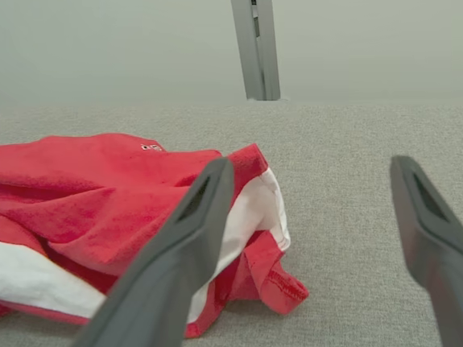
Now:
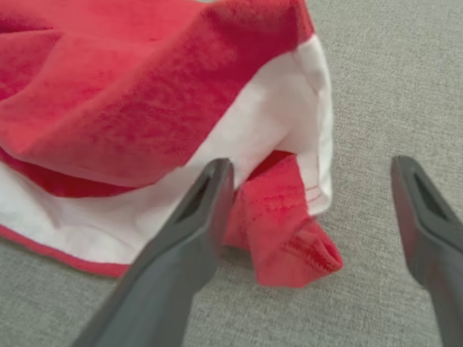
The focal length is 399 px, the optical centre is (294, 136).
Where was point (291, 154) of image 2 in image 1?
[266, 230]
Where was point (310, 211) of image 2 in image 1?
[281, 250]
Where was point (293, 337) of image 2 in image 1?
out of view
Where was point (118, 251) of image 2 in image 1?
hidden
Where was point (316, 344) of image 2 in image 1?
out of view
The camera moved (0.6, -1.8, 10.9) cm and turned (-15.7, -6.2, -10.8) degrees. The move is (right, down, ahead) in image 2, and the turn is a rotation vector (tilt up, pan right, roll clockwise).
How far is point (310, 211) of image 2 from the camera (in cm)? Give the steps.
Match in image 1: (281, 250)
Lens distortion: small
Without the rotation = (281, 250) rotated by (15.7, 6.2, 10.8) degrees = (314, 138)
Disparity in y = 138 - 211 = -73 px
Pixels from centre = 138 - 136 = 2 px
Depth = (focal length × move down - pixels from centre × move ahead) / disparity = (399 × (-1.8) - 2 × 10.9) / (-73) = (-718.2 - 21.8) / (-73) = -740 / (-73) = 10.1 cm
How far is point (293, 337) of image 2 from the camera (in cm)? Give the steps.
Match in image 1: out of view, so can't triangulate
Depth by eye ≈ 14.7 cm
